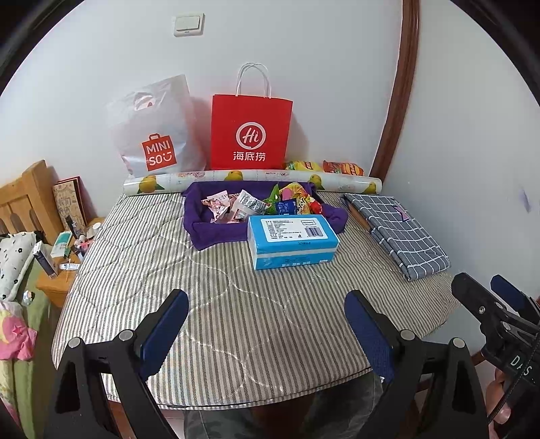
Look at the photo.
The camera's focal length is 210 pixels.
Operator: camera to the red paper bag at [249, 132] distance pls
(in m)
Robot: 0.53 metres
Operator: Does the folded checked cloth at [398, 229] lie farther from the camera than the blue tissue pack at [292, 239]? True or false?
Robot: true
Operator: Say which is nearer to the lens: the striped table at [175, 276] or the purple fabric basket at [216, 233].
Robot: the striped table
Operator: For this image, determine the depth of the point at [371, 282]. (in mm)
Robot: 362 millimetres
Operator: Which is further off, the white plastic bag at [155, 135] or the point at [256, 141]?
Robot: the point at [256, 141]
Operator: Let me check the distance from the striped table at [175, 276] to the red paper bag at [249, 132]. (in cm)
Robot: 43 centimetres
